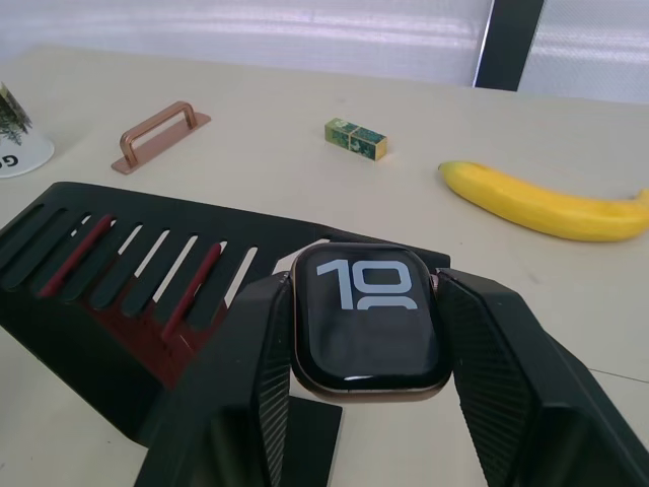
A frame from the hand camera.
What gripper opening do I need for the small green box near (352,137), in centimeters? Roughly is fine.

3 centimeters

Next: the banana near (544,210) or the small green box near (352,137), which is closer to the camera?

the banana

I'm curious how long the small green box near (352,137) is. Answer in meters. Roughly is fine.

0.07 meters

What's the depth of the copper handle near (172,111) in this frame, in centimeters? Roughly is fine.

47 centimeters

